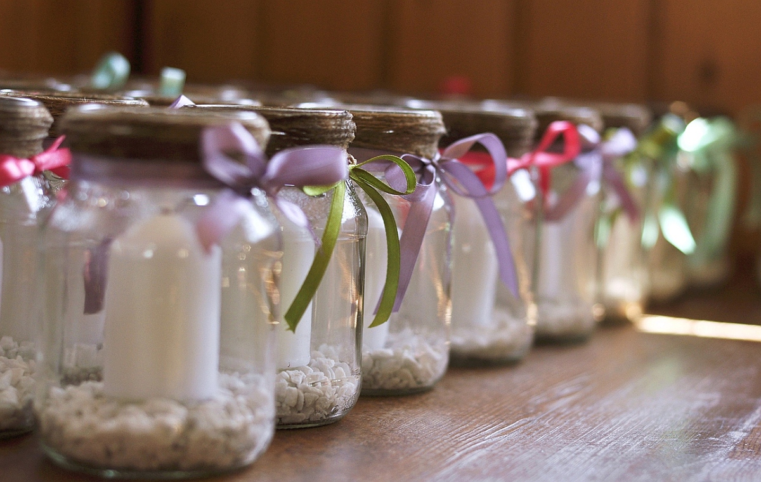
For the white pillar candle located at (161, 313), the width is 42 millimetres.
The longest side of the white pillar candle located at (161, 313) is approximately 68 millimetres.
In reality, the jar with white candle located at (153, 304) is 89 millimetres wide.
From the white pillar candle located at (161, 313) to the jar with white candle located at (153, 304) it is 5 millimetres.
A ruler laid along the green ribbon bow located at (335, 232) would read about 88 millimetres.
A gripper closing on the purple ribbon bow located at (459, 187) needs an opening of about 67 millimetres.
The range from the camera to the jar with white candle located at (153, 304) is 561 millimetres.
